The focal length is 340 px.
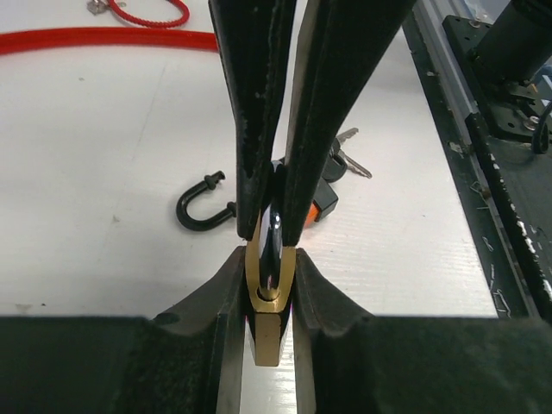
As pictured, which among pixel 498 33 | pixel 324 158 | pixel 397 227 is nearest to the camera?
pixel 324 158

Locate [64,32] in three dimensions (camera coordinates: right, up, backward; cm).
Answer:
(-16.7, 14.1, -25.9)

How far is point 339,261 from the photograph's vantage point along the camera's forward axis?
20.6 centimetres

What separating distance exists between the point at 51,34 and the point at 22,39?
0.063 feet

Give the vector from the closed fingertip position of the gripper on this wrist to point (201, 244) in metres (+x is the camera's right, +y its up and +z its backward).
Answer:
(-0.041, 0.000, -0.046)

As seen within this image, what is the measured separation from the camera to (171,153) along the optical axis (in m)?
0.23

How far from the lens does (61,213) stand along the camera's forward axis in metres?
0.19

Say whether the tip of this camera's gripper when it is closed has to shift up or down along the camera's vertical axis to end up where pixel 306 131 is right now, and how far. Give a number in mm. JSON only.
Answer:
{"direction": "up", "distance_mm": 36}

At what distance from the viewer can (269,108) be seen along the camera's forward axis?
0.224 feet

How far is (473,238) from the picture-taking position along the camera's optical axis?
10.03 inches

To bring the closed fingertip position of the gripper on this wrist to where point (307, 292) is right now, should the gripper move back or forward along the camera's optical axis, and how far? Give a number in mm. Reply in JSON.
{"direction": "back", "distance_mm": 57}

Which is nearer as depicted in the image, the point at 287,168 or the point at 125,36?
the point at 287,168

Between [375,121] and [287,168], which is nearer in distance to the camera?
[287,168]

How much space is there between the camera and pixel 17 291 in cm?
16.4

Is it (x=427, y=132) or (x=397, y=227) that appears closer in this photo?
(x=397, y=227)

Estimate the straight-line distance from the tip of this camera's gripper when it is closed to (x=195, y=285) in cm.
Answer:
5.7

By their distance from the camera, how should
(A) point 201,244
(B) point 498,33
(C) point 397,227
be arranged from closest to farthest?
(A) point 201,244 < (C) point 397,227 < (B) point 498,33

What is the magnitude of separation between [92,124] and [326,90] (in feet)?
0.70

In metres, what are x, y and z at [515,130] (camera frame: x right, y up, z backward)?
(0.214, 0.074, -0.298)

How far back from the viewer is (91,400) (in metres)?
0.03

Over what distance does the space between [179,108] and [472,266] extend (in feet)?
0.77

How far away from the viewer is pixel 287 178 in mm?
82

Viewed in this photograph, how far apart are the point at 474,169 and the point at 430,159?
6.0 centimetres

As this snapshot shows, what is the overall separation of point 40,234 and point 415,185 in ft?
0.81

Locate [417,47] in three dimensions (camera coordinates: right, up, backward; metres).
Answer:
(0.168, 0.198, -0.399)

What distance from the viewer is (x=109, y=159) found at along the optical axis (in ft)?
0.71

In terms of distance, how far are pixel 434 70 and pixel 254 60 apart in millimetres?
390
